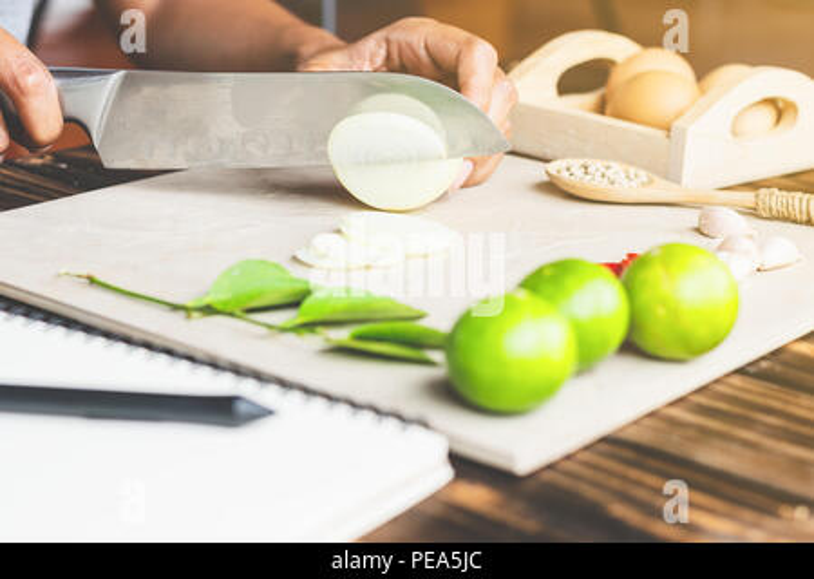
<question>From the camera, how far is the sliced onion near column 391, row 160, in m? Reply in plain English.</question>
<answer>The sliced onion near column 391, row 160 appears at a camera distance of 0.739 m.</answer>
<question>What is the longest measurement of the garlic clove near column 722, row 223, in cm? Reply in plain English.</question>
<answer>Tip to tip, the garlic clove near column 722, row 223 measures about 2.4 cm.</answer>
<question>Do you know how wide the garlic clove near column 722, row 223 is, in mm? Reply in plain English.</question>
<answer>In reality, the garlic clove near column 722, row 223 is 14 mm wide.</answer>
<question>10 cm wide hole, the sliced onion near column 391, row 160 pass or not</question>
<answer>Yes</answer>
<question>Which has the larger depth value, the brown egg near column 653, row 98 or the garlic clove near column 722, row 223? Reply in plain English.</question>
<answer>Out of the brown egg near column 653, row 98 and the garlic clove near column 722, row 223, the one further from the camera is the brown egg.</answer>
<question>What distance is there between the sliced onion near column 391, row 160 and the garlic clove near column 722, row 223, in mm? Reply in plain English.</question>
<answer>The estimated distance from the garlic clove near column 722, row 223 to the sliced onion near column 391, row 160 is 155 mm.</answer>
